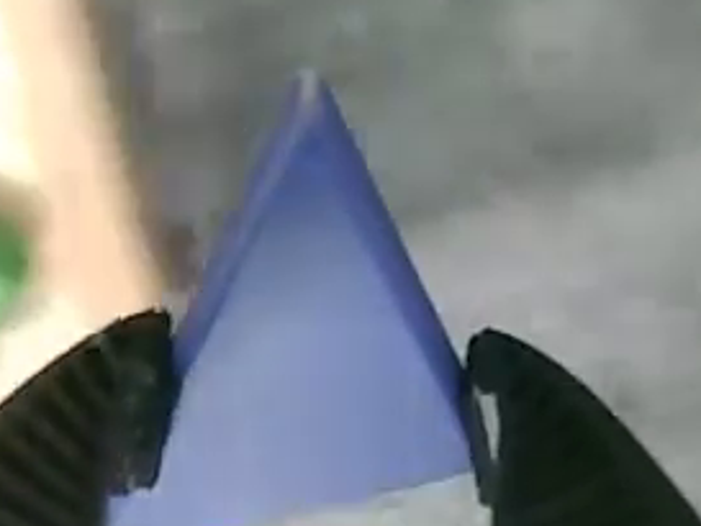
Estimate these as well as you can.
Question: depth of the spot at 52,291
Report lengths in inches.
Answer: Approximately 5.7 inches.

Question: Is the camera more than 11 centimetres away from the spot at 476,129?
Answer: yes

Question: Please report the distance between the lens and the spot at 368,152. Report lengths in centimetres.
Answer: 13.5 centimetres from the camera.

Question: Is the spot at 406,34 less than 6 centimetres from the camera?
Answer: no

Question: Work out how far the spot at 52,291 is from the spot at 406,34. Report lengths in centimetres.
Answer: roughly 5.5 centimetres

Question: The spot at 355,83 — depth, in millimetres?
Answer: 128 millimetres from the camera.

